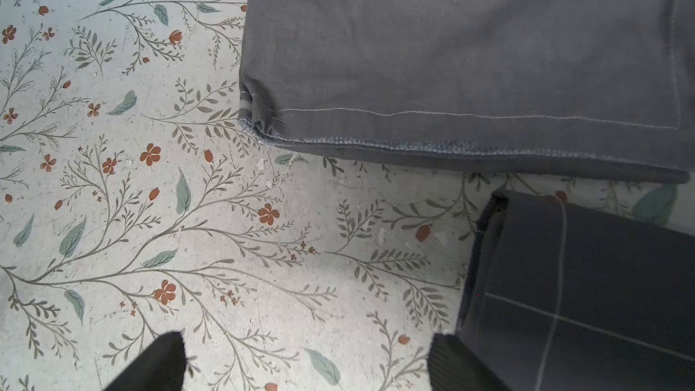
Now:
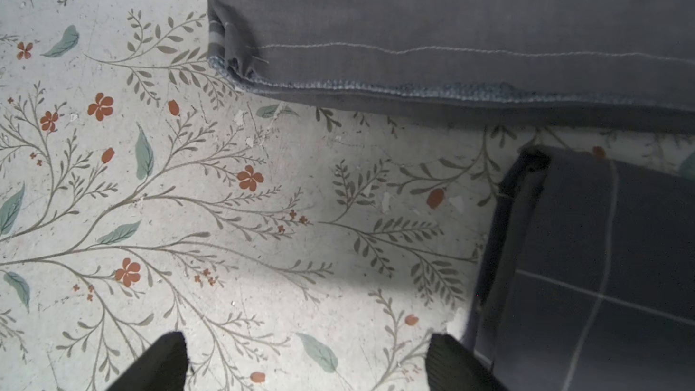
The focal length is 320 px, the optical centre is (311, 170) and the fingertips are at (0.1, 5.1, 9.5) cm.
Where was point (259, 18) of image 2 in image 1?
[279, 88]
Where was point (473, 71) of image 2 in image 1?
[447, 130]
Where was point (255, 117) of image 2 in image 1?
[273, 164]
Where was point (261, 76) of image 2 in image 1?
[279, 133]
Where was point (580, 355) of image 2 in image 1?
[545, 369]
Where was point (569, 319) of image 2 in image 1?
[532, 337]
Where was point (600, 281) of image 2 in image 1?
[555, 303]
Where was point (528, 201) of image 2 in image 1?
[493, 236]
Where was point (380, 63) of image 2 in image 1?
[372, 124]
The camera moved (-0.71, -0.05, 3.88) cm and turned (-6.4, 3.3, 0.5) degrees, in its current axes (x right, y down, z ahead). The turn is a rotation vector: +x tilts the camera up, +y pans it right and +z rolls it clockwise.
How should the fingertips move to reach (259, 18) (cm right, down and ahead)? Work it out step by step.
Match in image 1: (279, 88)
Lens distortion: small, but non-square pixels can throw off triangulation
Depth by eye: about 17.0 cm
Right of the camera: about -2.7 cm
Down from the camera: about -7.5 cm
From the fingertips = (right, down, depth) - fingertips = (-2.7, -7.5, 17.0) - (0.1, 5.1, 9.5) = (-2.8, -12.6, 7.5) cm
Would the fingertips close on that exact spot? no
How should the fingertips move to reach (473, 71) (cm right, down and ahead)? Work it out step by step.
Match in image 1: (447, 130)
Lens distortion: small
With the camera's turn undone = (447, 130) rotated by (6.4, -3.3, -0.5) degrees = (428, 93)
Parallax in x = 428 - 473 = -45 px
Pixels from centre = 428 - 311 = 117 px
Depth = (focal length * move right - pixels from centre * move ahead) / parallax = (320 * (-0.71) - 117 * 3.88) / (-45) = (-227.2 - 453.96) / (-45) = -681.16 / (-45) = 15.1 cm
Right of the camera: about 7.7 cm
Down from the camera: about -4.3 cm
From the fingertips = (right, down, depth) - fingertips = (7.7, -4.3, 15.1) - (0.1, 5.1, 9.5) = (7.6, -9.4, 5.6) cm
Would the fingertips close on that exact spot? no
